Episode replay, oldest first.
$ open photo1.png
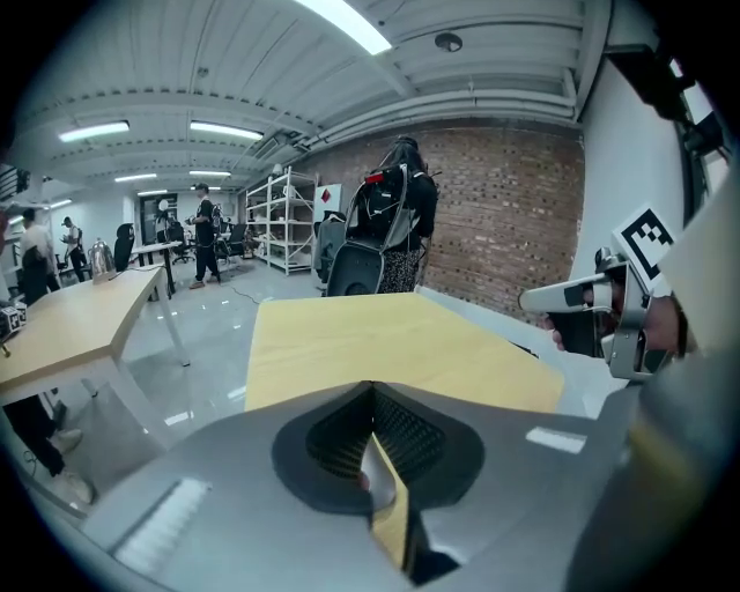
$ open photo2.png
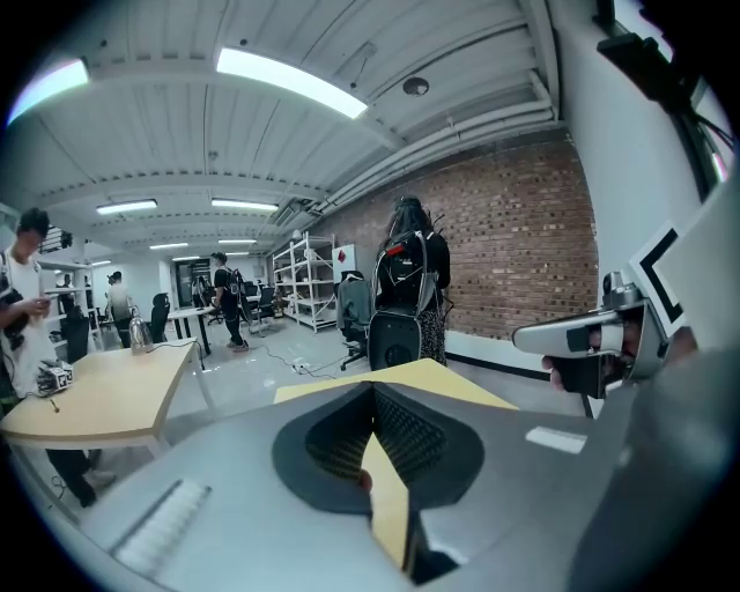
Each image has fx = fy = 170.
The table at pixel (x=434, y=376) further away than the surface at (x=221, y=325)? no
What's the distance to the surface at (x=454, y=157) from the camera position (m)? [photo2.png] 1.66m
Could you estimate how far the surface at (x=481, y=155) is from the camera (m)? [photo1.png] 1.40m
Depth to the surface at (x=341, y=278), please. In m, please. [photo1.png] 0.98m
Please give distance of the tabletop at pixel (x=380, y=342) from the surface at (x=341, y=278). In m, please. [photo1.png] 0.66m
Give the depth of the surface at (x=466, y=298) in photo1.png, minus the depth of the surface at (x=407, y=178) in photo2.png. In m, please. -0.30m
